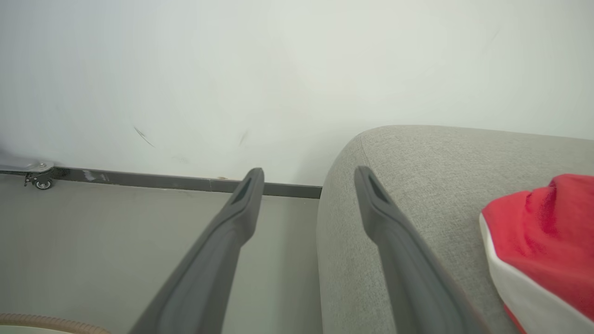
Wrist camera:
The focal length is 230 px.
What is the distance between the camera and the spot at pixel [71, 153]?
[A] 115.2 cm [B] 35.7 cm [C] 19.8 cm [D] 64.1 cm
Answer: D
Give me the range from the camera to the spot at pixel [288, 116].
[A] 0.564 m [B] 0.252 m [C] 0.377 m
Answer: A
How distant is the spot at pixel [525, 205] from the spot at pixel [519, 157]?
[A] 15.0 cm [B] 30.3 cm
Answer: A
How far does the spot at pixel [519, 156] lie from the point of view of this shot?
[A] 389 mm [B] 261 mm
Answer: B
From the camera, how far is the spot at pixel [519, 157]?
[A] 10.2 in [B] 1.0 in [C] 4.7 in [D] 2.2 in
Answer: A
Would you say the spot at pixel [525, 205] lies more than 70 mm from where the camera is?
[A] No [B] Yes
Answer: B
